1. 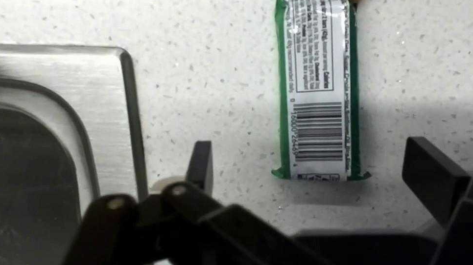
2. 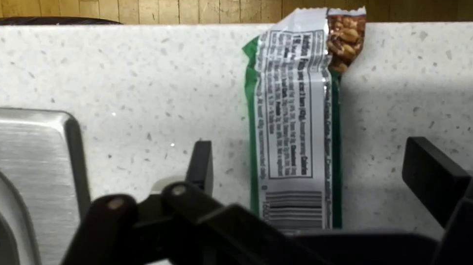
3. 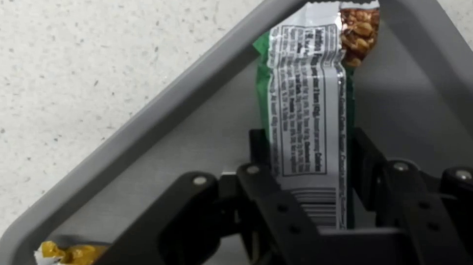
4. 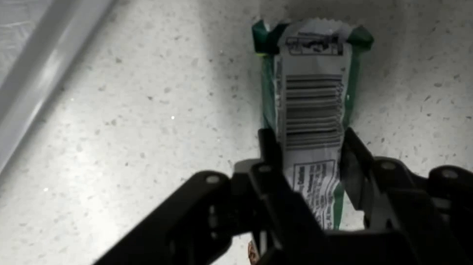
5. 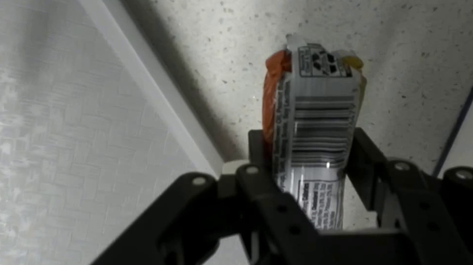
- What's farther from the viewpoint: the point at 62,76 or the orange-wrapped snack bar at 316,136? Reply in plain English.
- Of the point at 62,76 and the orange-wrapped snack bar at 316,136, the one with the larger depth is the point at 62,76.
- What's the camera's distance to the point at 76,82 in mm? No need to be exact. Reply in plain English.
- The z-distance from the camera to the point at 76,82 is 201 mm.
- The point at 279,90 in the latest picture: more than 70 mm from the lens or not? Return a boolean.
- True
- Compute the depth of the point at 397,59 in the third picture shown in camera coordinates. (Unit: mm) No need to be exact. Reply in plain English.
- From the lens, the point at 397,59 in the third picture shown is about 190 mm away.
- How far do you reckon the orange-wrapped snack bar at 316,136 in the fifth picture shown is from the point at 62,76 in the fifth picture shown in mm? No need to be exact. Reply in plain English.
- In the real scene, the orange-wrapped snack bar at 316,136 in the fifth picture shown and the point at 62,76 in the fifth picture shown are separated by 144 mm, point to point.
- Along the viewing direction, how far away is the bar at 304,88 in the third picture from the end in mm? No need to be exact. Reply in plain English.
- From the lens, the bar at 304,88 in the third picture from the end is about 146 mm away.
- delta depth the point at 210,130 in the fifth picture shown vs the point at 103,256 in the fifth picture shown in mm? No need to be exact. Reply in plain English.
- Taking the point at 103,256 in the fifth picture shown as the reference, the point at 210,130 in the fifth picture shown is farther away by 139 mm.
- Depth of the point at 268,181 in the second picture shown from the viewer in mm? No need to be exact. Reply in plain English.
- In camera coordinates, the point at 268,181 in the second picture shown has a depth of 159 mm.
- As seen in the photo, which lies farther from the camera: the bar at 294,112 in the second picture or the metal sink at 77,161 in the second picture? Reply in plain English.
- Comparing the bar at 294,112 in the second picture with the metal sink at 77,161 in the second picture, the object at greater depth is the metal sink.
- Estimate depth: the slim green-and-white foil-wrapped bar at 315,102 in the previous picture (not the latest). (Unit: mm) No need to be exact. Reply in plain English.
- Relative to the camera, the slim green-and-white foil-wrapped bar at 315,102 in the previous picture (not the latest) sits at a depth of 145 mm.
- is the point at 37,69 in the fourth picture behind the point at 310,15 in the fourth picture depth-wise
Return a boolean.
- False
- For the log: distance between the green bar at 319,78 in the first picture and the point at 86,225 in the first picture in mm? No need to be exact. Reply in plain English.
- As the crow flies, the green bar at 319,78 in the first picture to the point at 86,225 in the first picture is 130 mm.
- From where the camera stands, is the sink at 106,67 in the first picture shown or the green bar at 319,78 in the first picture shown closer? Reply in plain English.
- For the sink at 106,67 in the first picture shown versus the green bar at 319,78 in the first picture shown, closer to the camera is the green bar.
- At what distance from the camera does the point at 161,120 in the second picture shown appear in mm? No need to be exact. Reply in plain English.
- As far as I can tell, the point at 161,120 in the second picture shown is 180 mm from the camera.
